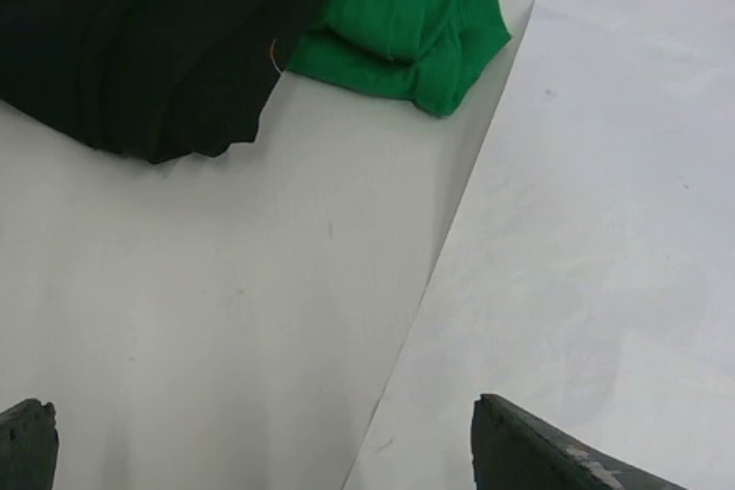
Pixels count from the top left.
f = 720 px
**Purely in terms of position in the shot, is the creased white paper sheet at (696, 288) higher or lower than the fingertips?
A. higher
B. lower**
A

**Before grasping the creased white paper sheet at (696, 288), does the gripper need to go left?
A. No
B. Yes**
A

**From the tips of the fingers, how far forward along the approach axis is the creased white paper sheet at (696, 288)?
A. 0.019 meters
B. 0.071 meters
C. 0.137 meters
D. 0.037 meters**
B

